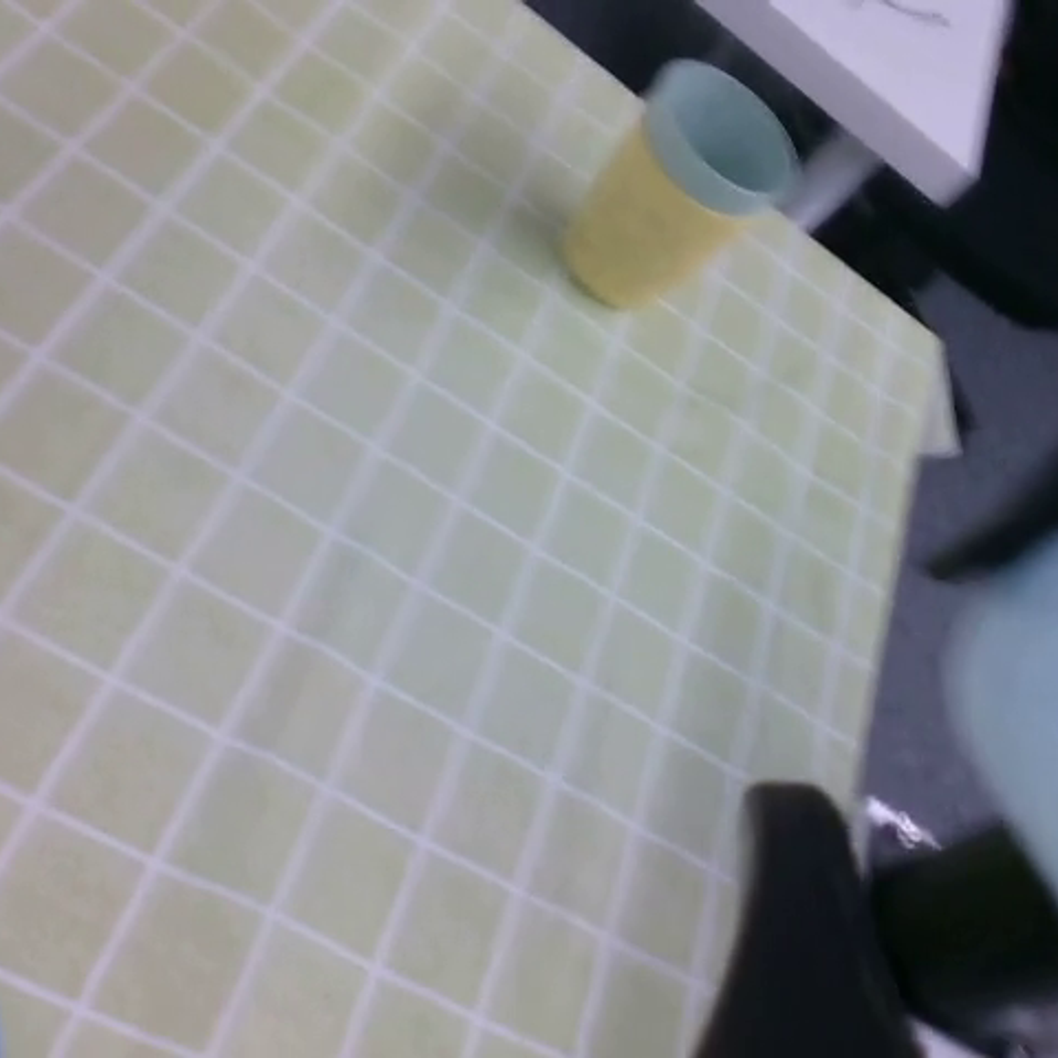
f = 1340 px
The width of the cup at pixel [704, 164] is 7 centimeters.
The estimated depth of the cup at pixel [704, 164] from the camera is 63 centimeters.
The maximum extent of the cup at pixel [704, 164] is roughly 13 centimeters.
